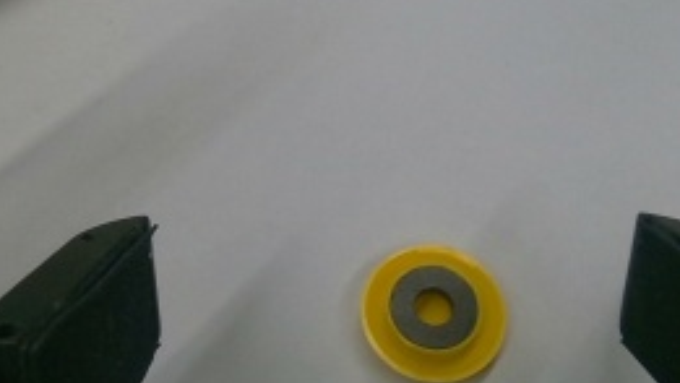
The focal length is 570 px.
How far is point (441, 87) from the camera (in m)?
0.151
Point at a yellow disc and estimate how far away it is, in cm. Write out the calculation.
Pixel: (431, 366)
Opposite edges: (363, 313), (504, 313)
Apparent size = 504 - 363 = 141 px
True size ≈ 2.9 cm
Distance = focal length × true size / apparent size = 570 × 2.9 / 141 = 11.7 cm
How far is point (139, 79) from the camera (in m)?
0.156
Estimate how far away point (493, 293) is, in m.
0.117
